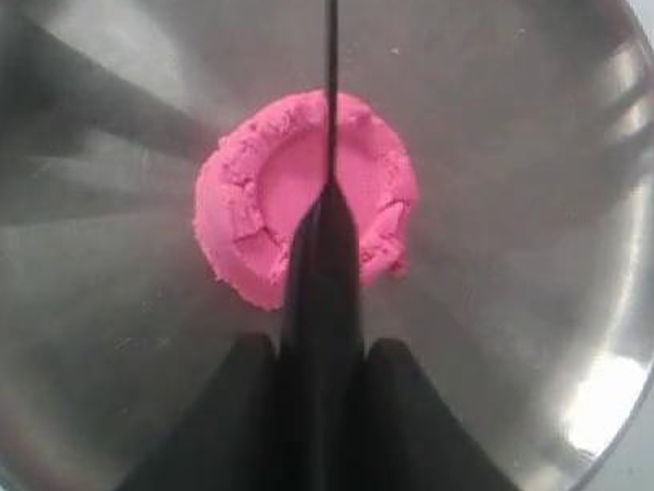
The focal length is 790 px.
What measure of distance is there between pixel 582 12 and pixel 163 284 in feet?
0.607

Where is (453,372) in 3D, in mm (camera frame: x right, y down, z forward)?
(43, 43, 270)

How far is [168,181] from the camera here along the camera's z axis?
26.3 centimetres

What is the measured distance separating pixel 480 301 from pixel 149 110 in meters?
0.131

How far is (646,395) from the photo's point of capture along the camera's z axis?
0.279m

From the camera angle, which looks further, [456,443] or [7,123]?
[7,123]

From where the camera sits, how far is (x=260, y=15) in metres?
0.279

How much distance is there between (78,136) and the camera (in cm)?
26.0

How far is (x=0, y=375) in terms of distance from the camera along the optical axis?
9.53 inches

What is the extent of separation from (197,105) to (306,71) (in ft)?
0.133

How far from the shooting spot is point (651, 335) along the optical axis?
0.283 metres

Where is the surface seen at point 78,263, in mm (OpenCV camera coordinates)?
(-79, 6, 253)

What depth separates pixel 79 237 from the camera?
10.03 inches

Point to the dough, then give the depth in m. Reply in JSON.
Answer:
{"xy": [269, 197], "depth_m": 0.238}

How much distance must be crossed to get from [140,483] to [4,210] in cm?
19.4

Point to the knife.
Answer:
[322,277]

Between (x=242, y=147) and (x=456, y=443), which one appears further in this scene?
(x=242, y=147)

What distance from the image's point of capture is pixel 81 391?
24.7cm

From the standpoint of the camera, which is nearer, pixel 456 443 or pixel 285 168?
pixel 456 443
